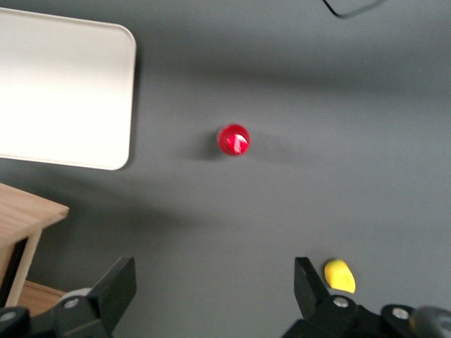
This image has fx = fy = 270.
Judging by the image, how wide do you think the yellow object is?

5.2 cm

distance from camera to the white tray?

51.7 cm

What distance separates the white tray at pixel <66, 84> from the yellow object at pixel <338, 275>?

66.9 cm

